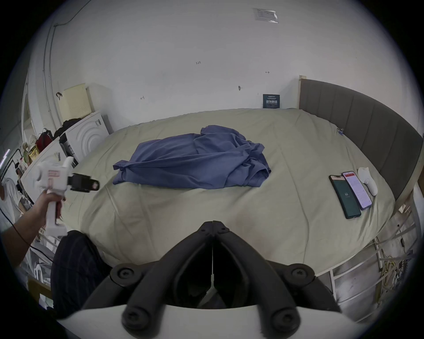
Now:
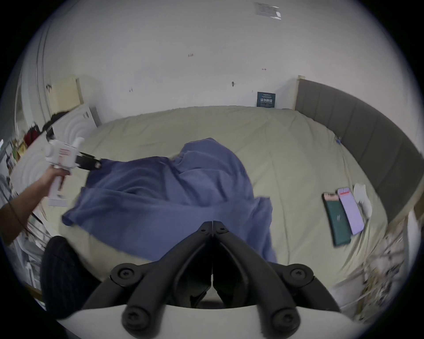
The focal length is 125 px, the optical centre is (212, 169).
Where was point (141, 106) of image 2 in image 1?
[153, 113]
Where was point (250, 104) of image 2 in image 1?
[257, 106]
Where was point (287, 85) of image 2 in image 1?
[290, 85]
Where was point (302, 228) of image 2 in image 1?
[315, 203]
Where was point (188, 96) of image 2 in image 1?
[198, 101]
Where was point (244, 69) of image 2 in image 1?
[248, 73]
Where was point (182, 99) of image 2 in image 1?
[192, 104]
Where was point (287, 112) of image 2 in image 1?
[292, 111]
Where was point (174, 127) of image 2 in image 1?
[190, 129]
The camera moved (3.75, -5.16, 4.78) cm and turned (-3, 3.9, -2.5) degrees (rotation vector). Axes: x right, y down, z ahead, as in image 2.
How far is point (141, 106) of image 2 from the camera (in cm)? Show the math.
Match in image 1: (153, 113)
Lens distortion: too large to triangulate
Depth by eye ~ 103.1 cm
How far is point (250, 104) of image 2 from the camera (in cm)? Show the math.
Match in image 1: (257, 106)
Lens distortion: too large to triangulate
Depth by eye ~ 101.8 cm
